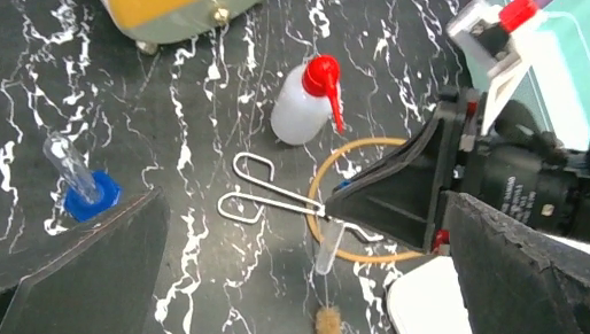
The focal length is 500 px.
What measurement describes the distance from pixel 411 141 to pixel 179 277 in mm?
297

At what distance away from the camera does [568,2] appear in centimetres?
65.7

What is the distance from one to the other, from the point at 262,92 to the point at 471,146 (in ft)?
1.17

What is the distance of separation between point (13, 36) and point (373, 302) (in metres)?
0.50

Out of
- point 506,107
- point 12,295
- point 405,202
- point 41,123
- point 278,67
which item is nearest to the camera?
point 12,295

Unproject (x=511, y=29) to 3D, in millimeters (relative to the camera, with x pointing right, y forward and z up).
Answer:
(116, 258, 74)

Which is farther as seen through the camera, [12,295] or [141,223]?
[141,223]

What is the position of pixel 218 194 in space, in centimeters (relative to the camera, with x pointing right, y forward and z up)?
(-8.3, 55.1, -3.0)

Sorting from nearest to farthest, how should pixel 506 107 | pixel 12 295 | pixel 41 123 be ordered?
1. pixel 12 295
2. pixel 506 107
3. pixel 41 123

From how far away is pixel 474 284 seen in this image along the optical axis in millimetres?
127

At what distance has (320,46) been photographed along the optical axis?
631mm

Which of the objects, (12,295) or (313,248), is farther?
(313,248)

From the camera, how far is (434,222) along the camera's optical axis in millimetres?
315

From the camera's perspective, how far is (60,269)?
9.1 cm

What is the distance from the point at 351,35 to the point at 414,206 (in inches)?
14.93

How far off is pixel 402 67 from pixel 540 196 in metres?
0.39

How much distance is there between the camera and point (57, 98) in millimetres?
543

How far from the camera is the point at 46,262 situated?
0.09m

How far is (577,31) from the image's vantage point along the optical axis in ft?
2.23

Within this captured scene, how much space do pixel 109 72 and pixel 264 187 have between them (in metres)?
0.22

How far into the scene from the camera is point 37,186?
0.51m

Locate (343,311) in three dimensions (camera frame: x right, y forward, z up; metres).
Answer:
(0.054, 0.544, -0.157)

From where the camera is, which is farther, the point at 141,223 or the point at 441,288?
the point at 441,288
